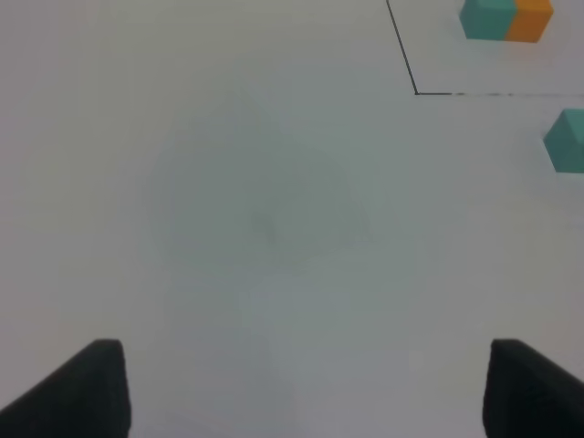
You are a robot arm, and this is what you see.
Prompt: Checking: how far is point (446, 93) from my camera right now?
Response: 50.3 cm

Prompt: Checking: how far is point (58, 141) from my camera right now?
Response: 44.3 cm

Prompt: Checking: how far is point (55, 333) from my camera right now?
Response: 35.3 cm

